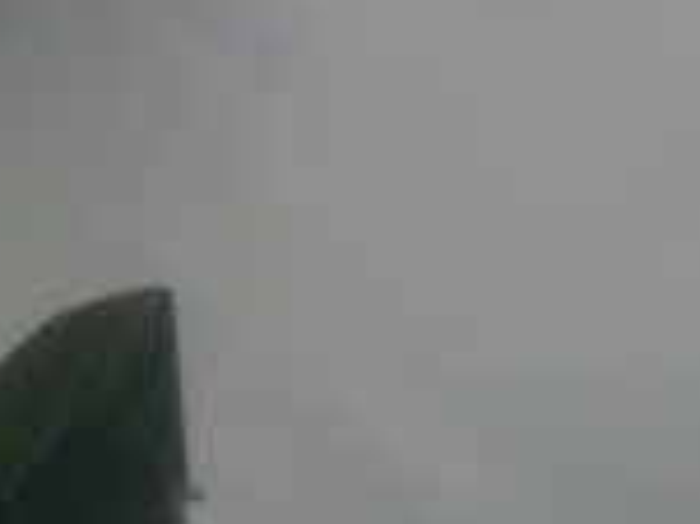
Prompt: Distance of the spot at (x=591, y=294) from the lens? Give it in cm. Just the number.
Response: 21.3

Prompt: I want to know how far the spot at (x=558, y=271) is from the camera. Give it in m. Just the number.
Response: 0.219

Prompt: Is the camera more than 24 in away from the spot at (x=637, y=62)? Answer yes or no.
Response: No.

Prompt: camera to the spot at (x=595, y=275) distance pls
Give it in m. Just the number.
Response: 0.217

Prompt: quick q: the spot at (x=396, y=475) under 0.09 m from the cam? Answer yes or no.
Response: No.

